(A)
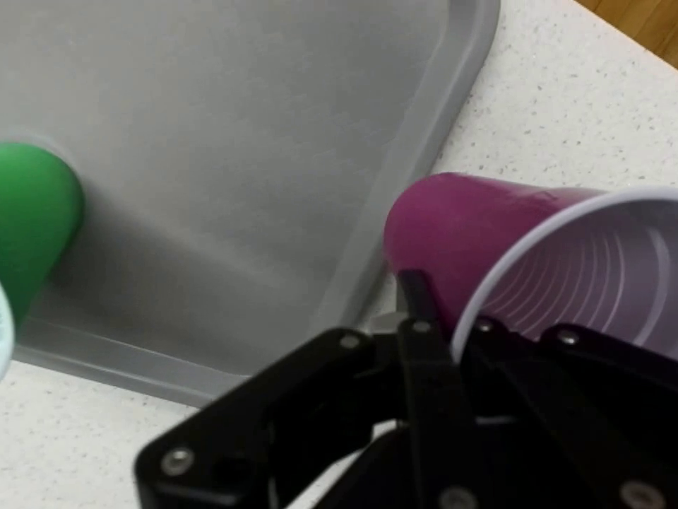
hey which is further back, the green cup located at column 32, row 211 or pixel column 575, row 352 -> the green cup located at column 32, row 211
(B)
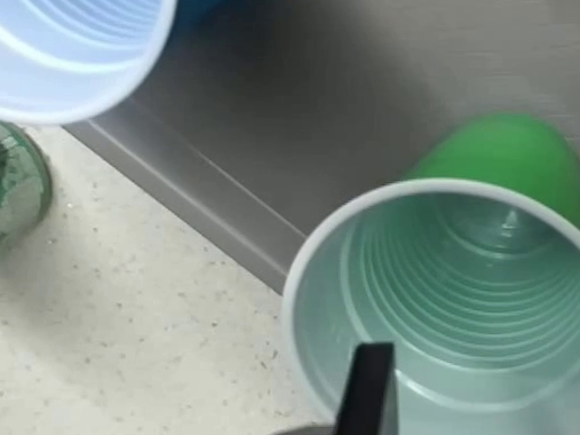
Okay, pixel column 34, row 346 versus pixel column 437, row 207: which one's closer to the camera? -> pixel column 437, row 207
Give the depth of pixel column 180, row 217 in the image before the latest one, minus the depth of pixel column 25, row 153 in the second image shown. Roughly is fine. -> -0.09 m
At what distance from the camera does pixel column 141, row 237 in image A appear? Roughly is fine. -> 0.29 m
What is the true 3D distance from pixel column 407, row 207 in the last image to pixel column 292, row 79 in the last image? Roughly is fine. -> 0.07 m
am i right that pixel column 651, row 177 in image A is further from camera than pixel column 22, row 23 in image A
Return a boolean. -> true
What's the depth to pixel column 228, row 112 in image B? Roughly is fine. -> 0.34 m
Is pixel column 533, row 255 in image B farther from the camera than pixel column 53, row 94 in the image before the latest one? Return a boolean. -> true
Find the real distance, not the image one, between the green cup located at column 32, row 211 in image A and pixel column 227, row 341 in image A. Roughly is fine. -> 0.14 m
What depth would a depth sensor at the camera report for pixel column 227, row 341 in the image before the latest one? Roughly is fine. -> 0.32 m
